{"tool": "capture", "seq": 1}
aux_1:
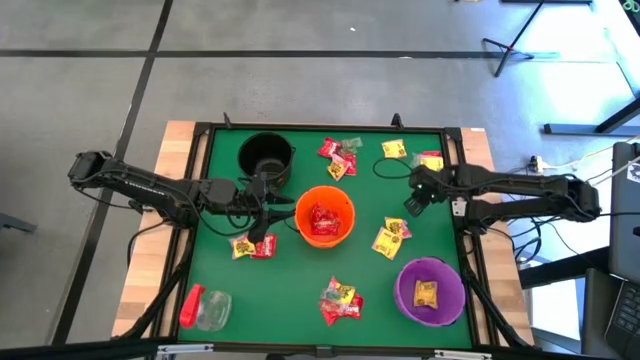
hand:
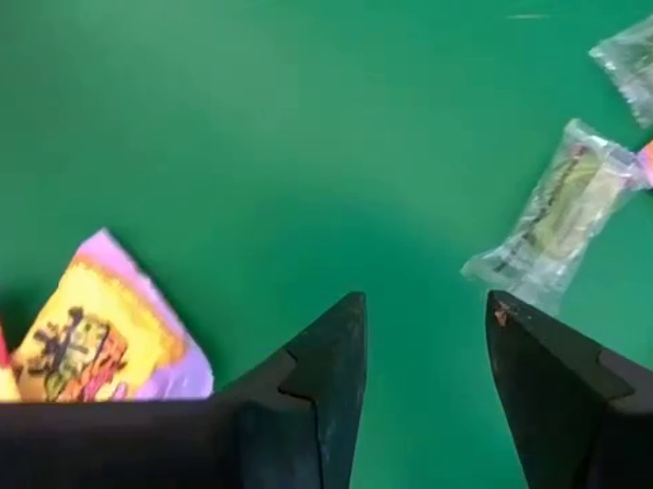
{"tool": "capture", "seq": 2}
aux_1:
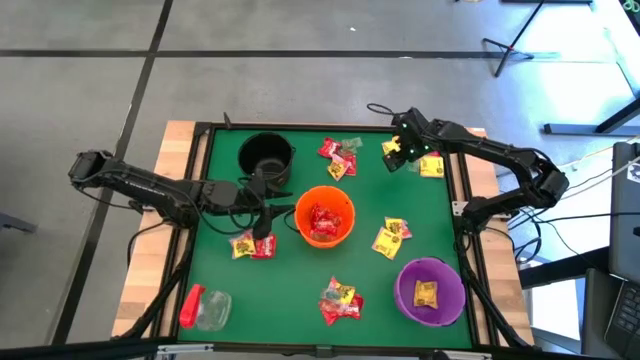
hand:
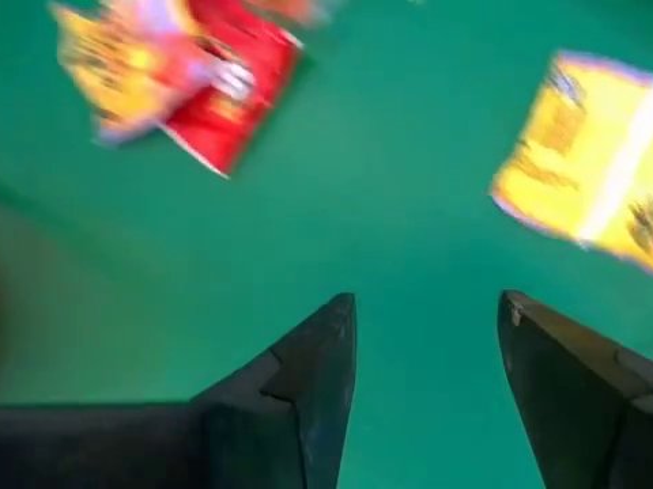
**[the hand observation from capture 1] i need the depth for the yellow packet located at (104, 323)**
Roughly 16 cm

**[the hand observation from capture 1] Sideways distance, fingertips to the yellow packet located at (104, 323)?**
Left: 11 cm

